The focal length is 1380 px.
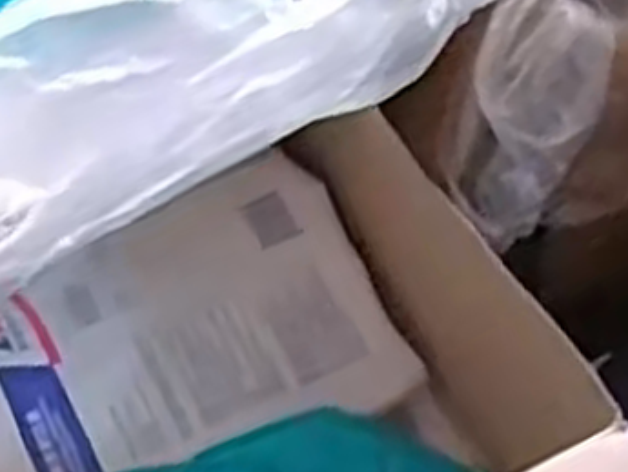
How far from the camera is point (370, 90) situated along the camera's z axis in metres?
0.491

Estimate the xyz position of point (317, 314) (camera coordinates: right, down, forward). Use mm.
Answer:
(2, 32, 563)

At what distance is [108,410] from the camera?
541mm

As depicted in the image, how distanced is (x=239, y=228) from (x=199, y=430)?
0.300 ft

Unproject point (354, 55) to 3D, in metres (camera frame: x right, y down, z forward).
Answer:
(0.014, -0.062, 0.479)

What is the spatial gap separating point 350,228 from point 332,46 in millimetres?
145

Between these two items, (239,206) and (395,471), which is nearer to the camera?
(395,471)

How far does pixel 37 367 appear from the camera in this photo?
0.543 m

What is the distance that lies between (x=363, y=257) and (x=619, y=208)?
0.524 ft

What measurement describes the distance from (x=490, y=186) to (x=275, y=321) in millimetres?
134

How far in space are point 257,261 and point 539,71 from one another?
163 millimetres

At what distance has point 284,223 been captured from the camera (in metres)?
0.585

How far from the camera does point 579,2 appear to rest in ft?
2.140

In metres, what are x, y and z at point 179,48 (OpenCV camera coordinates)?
(-0.047, -0.065, 0.484)

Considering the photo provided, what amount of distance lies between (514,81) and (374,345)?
0.494 feet

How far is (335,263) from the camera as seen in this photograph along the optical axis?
1.896ft

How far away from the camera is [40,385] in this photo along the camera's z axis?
54.1cm

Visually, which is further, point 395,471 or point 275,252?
point 275,252

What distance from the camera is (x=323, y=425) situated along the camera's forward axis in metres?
0.527

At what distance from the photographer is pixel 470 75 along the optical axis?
63.1 centimetres
